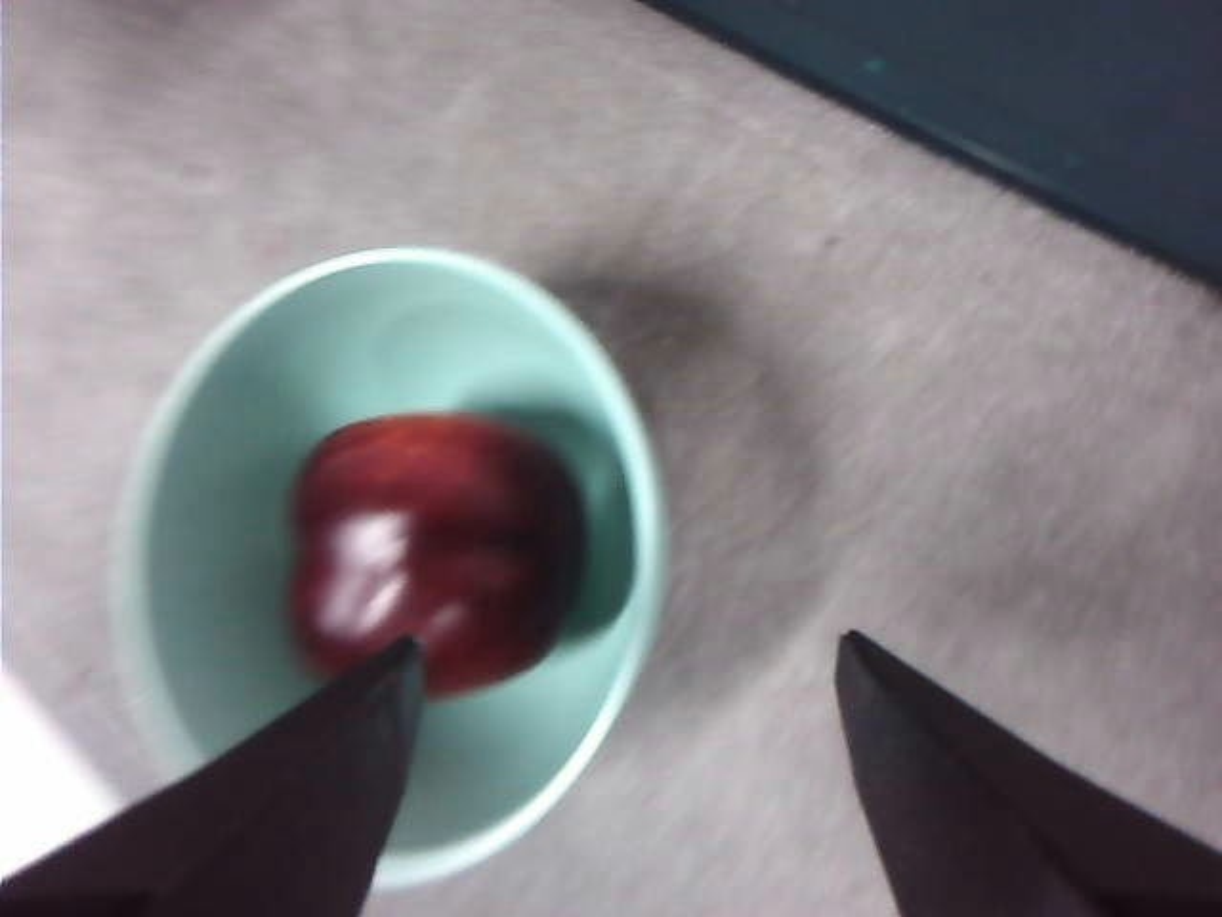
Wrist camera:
The plum is approximately 2.3 inches in width.
